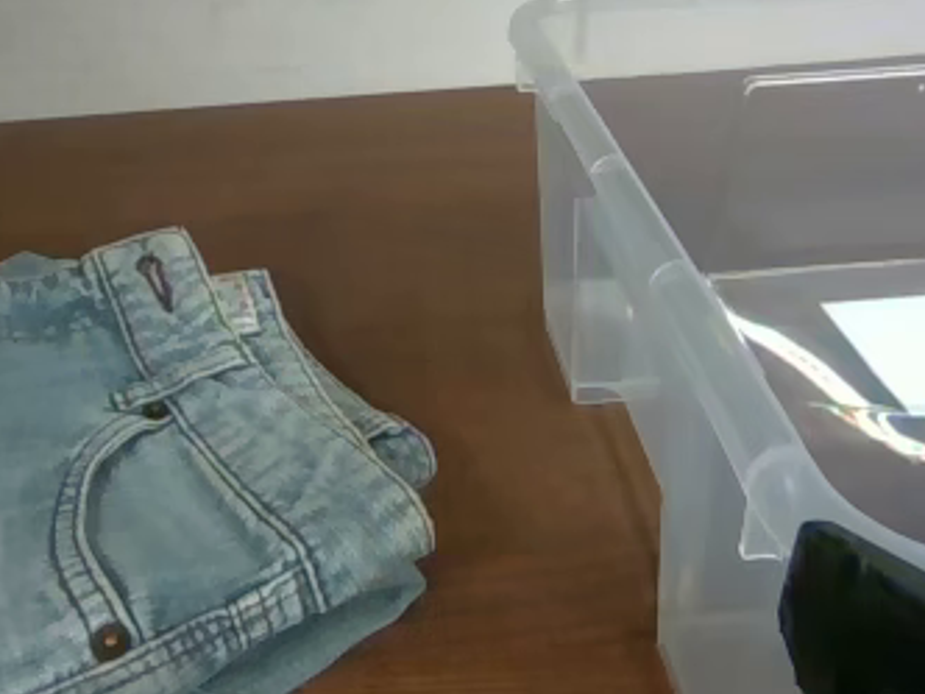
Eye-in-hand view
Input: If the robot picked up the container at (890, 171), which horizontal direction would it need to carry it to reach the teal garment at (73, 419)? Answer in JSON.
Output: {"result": "left"}
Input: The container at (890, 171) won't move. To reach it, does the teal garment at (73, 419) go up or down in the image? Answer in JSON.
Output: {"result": "up"}
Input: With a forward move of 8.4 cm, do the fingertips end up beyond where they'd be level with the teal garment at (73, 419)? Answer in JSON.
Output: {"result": false}
